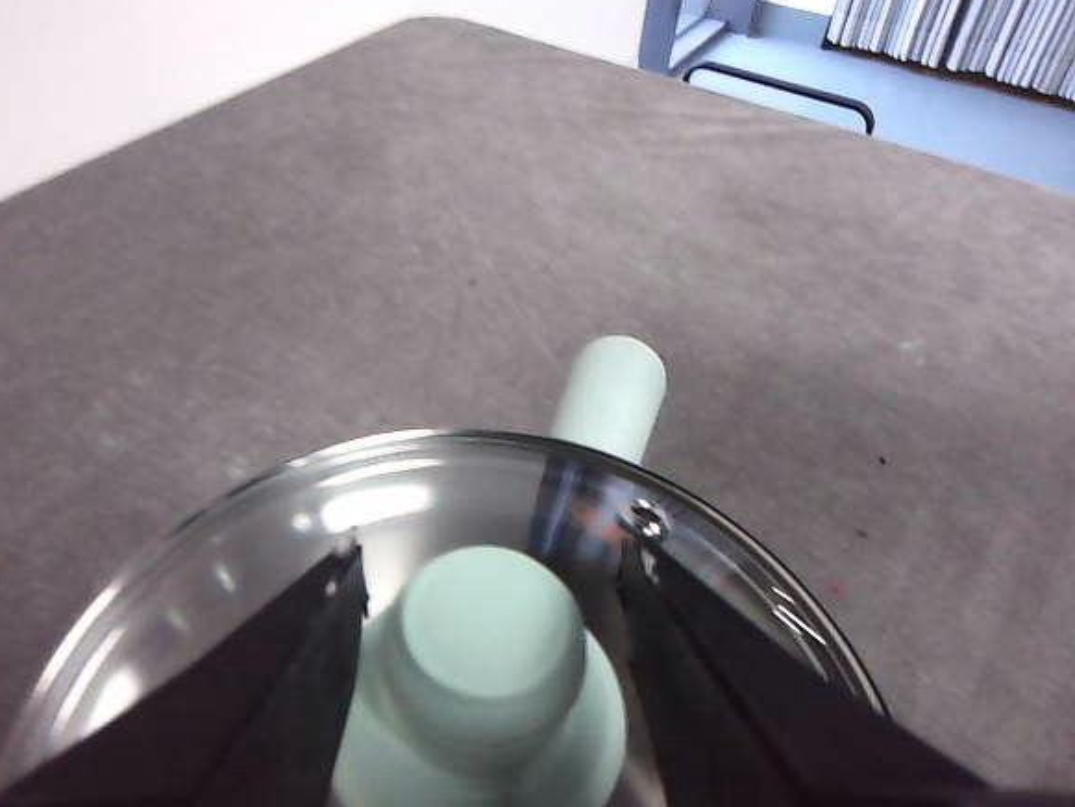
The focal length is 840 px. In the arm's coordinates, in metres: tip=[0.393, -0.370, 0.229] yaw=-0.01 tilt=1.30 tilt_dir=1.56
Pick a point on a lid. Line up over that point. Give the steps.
Lid: pixel (419, 493)
Where the gripper would land: (503, 595)
Offset right in the picture ≈ -0.019 m
Offset up in the picture ≈ 0.055 m
Picture right, in the arm's axes = (cos(yaw), sin(yaw)) = (cos(-0.01), sin(-0.01)) = (1.000, -0.010)
Picture up, in the arm's axes = (-sin(yaw), cos(yaw)) = (0.010, 1.000)
Move = offset right * picture right + offset up * picture up = -0.019 * (1.000, -0.010) + 0.055 * (0.010, 1.000) = (-0.018, 0.055) m
Goal = tip + move = (0.393, -0.370) + (-0.018, 0.055) = (0.375, -0.315) m
Distance to move = sqrt((-0.018)^2 + 0.055^2) = 0.058 m
Lined up already (within 0.02 m)? 0.058 >= 0.02, so no
